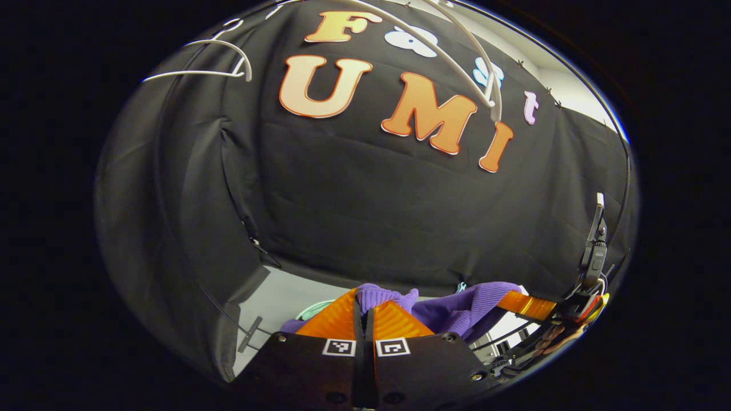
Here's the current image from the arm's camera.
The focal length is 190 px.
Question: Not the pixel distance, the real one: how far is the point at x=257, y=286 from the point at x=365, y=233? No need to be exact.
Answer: About 75 cm apart.

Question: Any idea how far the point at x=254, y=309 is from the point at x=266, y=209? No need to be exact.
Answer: They're about 64 cm apart.

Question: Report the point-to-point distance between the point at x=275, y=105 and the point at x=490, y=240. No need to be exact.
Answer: Close to 143 cm.

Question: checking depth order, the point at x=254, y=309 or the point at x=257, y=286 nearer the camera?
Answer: Should be the point at x=254, y=309.

